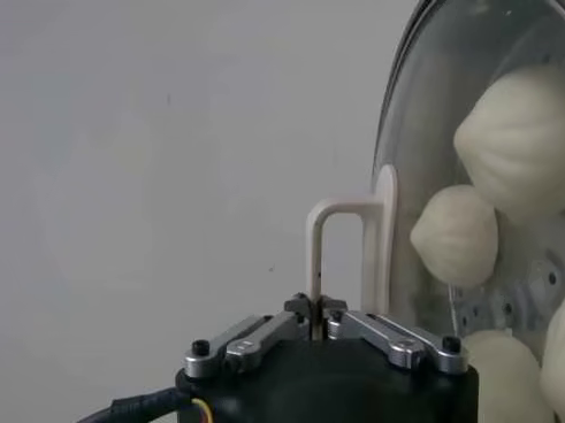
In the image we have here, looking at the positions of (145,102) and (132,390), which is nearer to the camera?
(145,102)

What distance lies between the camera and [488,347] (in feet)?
0.810

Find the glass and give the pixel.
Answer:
(412, 150)

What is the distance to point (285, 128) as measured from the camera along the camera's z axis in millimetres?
494

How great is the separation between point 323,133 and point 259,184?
10.8 centimetres

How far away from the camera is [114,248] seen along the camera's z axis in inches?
20.04

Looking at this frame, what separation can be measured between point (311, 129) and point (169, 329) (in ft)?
1.107

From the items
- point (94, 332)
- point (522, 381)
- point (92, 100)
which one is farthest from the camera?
point (94, 332)

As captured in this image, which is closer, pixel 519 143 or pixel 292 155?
pixel 519 143

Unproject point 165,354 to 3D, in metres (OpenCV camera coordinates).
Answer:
(-0.166, 0.203, 0.537)

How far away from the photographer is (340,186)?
1.662 feet

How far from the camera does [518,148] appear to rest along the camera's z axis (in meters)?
0.201

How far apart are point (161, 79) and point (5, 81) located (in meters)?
0.190

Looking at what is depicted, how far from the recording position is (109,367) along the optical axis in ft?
1.751

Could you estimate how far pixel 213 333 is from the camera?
0.540 meters

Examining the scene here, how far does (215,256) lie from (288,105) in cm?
22.4

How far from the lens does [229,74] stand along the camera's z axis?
484mm

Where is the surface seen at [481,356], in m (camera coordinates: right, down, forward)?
(0.130, 0.095, 0.241)
